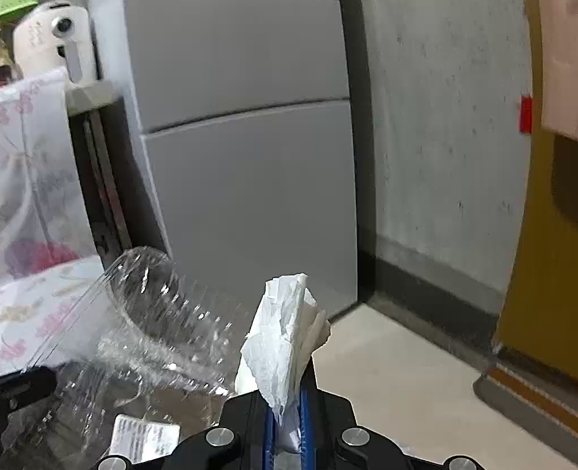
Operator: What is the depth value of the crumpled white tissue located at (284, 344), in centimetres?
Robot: 10.1 centimeters, roughly.
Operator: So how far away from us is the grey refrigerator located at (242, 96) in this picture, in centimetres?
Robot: It's about 61.8 centimeters away.
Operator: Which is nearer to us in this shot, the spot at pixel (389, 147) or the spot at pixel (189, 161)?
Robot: Looks like the spot at pixel (189, 161).
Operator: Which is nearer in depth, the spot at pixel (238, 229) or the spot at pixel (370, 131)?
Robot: The spot at pixel (238, 229) is closest.
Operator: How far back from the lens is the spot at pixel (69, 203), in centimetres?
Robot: Approximately 49.4 centimeters.
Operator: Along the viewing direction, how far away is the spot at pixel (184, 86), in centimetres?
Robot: It's 54.7 centimeters away.
